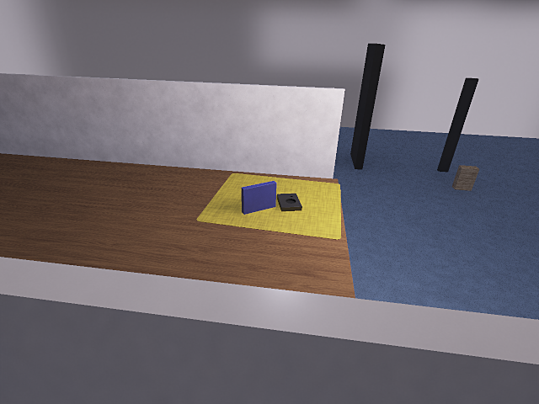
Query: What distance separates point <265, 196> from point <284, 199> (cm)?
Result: 7.4
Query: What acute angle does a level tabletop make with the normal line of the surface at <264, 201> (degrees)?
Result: 0
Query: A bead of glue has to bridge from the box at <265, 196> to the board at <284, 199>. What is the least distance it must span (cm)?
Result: 1.2
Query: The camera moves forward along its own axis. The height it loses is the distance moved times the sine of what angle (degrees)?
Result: 29
